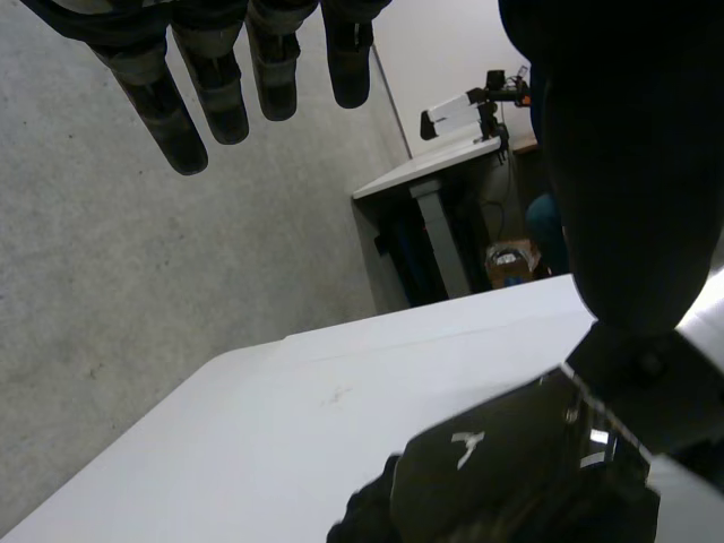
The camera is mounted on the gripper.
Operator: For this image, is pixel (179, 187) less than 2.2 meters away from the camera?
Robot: Yes
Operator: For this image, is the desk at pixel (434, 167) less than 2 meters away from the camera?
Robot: Yes
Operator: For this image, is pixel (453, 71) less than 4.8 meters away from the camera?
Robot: Yes
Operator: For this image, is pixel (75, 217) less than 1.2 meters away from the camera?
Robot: Yes
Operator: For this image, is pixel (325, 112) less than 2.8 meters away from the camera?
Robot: Yes
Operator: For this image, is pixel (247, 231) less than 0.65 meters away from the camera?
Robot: No
